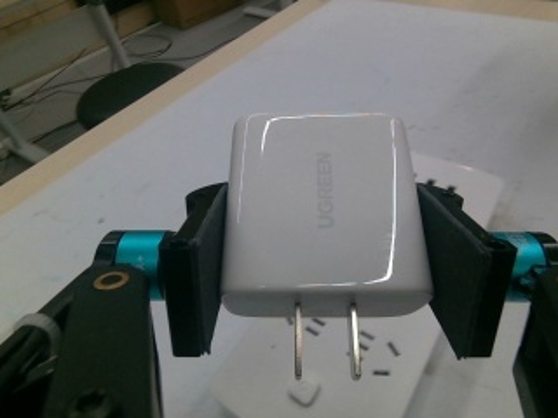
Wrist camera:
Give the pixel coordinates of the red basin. I can't tell, because I don't see any red basin.
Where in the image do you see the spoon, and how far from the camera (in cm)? No spoon in view, so I can't say.
